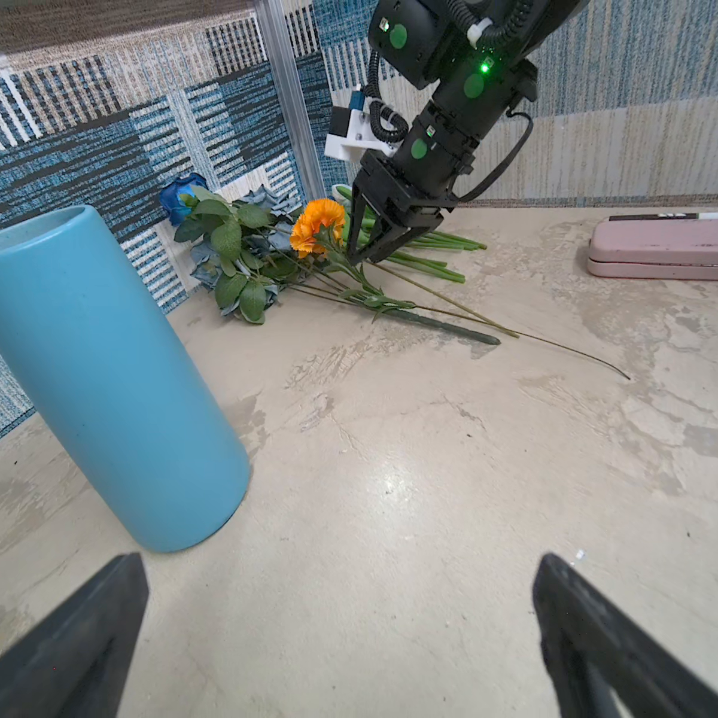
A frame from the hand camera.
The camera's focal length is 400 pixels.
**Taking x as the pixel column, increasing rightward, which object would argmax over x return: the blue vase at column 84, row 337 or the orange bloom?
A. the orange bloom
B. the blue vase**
A

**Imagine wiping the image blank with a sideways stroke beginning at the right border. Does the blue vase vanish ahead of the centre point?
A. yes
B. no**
B

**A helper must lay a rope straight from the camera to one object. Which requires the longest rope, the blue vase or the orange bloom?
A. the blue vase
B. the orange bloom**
B

